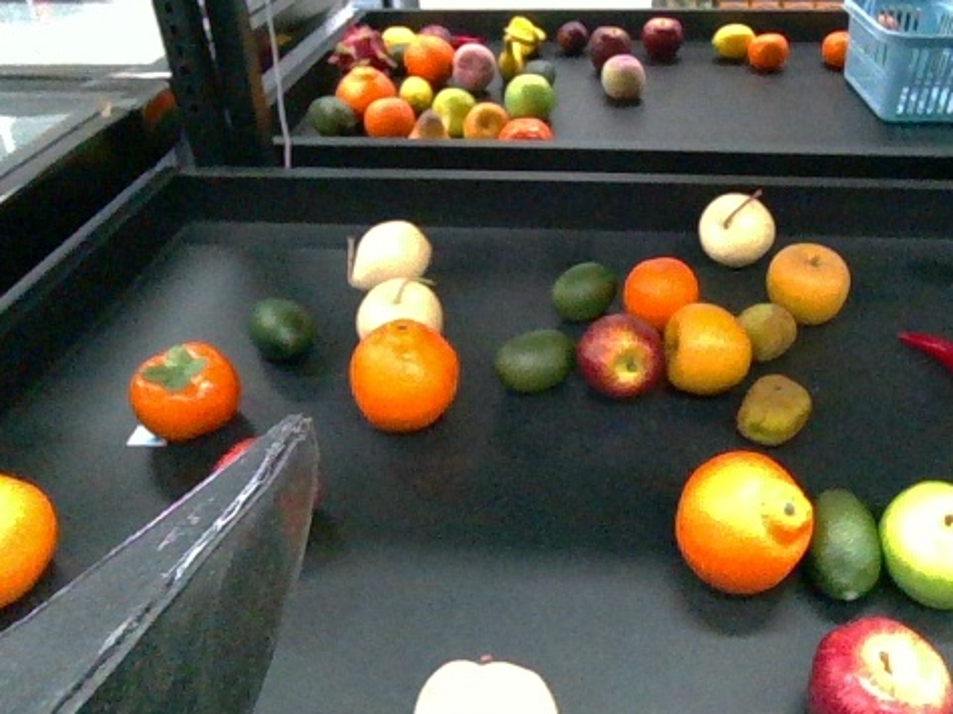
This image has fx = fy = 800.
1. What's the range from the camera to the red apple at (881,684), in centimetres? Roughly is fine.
approx. 46cm
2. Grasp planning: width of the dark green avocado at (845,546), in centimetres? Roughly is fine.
approx. 5cm
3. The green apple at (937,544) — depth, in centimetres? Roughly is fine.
approx. 56cm
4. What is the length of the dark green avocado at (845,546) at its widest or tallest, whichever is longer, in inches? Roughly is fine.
approx. 3in
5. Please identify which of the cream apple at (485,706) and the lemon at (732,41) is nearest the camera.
the cream apple
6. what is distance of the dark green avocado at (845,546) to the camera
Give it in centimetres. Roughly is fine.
approx. 57cm
